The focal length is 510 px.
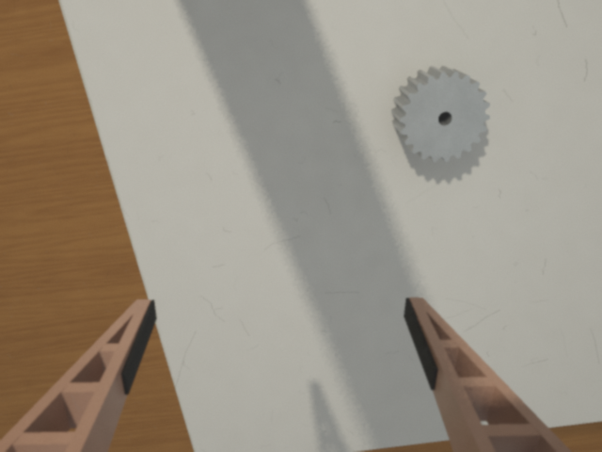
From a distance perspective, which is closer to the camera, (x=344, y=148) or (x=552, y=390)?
(x=344, y=148)

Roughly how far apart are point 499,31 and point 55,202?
2.959 ft

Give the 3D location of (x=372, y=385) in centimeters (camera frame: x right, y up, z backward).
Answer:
(5.6, -12.3, -39.1)

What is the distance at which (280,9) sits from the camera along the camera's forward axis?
0.275 m

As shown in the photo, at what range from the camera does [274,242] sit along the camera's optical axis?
335 mm

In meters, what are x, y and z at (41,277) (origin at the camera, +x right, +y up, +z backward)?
(-0.532, -0.105, -1.038)

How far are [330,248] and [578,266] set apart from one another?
0.572 ft

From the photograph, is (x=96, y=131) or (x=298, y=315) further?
(x=96, y=131)

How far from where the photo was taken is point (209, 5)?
273 mm

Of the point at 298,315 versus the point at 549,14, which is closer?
the point at 549,14

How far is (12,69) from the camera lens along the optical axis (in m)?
0.865

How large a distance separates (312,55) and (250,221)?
0.361 ft

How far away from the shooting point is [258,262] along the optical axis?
34.1 centimetres

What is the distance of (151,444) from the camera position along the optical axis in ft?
4.098

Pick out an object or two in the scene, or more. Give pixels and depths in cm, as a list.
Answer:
- gear (434, 101): 27.6 cm

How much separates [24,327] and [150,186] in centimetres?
95.1

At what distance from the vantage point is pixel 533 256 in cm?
34.8

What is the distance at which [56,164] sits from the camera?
0.939 meters
